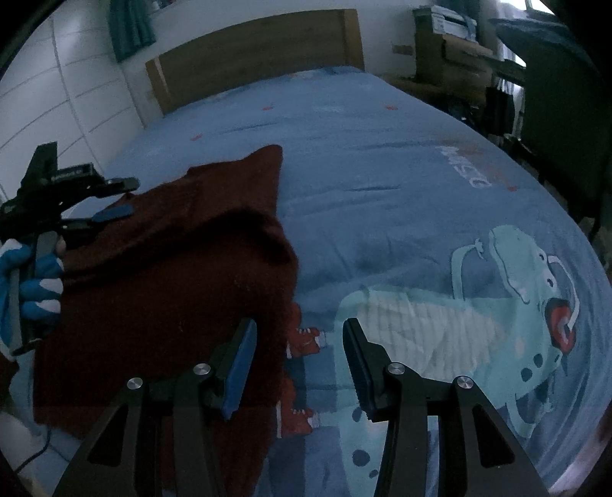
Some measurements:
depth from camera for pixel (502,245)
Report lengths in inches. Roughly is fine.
8 in
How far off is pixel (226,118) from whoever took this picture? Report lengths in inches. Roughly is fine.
26 in
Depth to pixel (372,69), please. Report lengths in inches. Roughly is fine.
51 in
